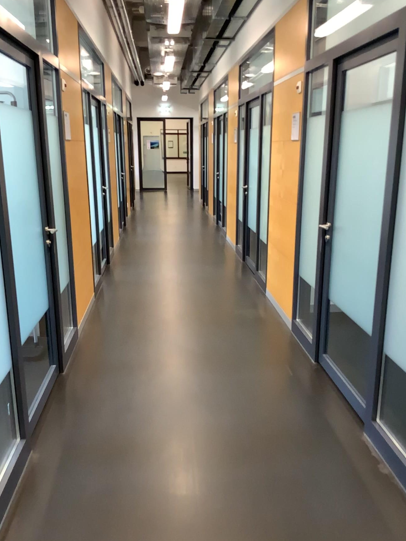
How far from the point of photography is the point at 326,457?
2.52 m

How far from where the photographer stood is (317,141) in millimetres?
3325

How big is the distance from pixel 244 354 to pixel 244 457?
129 centimetres

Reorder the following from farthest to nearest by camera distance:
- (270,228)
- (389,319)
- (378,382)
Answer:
(270,228) > (378,382) > (389,319)

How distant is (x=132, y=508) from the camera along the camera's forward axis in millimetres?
2171

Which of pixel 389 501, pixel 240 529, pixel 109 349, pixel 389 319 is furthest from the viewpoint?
pixel 109 349

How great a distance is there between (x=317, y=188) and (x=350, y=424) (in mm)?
1526

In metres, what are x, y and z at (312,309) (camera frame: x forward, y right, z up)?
(3.54, 0.78, -0.28)

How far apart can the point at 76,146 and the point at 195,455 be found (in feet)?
8.70

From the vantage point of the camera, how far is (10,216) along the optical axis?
3997mm

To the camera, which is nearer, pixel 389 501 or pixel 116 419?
pixel 389 501

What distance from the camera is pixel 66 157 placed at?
387cm

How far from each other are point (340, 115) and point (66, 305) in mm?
2468

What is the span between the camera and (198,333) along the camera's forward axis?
13.7 ft

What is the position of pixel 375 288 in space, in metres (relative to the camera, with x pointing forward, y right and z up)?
(2.48, 0.87, -0.09)

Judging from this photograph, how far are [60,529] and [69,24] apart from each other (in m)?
3.61

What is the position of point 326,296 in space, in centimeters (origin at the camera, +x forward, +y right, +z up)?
(348, 87, -18)

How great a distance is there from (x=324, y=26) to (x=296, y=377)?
2.90 metres

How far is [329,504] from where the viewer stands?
2.20 meters

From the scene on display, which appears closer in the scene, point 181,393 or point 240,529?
point 240,529

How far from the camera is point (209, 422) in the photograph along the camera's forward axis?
2854 mm

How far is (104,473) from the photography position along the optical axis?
240 cm

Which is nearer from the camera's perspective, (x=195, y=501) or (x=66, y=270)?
(x=195, y=501)
